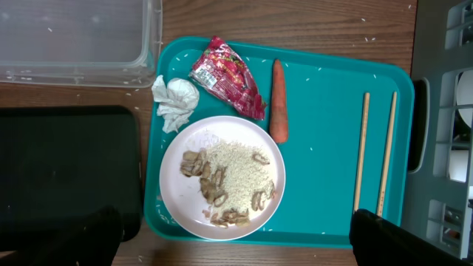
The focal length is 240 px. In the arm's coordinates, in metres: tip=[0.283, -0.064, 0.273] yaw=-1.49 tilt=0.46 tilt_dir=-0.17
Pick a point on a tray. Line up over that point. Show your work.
Tray: pixel (325, 96)
Spot straight below the gripper: (214, 154)
Offset right in the image: about 0.179 m
Offset up in the image: about 0.094 m
Image right, in the arm's axes = (cos(yaw), sin(yaw)) = (cos(-1.49), sin(-1.49)) = (0.081, -0.997)
Image up, in the arm's axes = (-sin(yaw), cos(yaw)) = (0.997, 0.081)
Move = offset right * image right + offset up * image up = 0.179 * (0.081, -0.997) + 0.094 * (0.997, 0.081) = (0.108, -0.171) m
Target = tip + move = (0.283, -0.064) + (0.108, -0.171) = (0.391, -0.235) m
Length of the move = sqrt(0.108^2 + (-0.171)^2) = 0.202 m
Lined up before the move (within 0.02 m)? 0.202 >= 0.02, so no
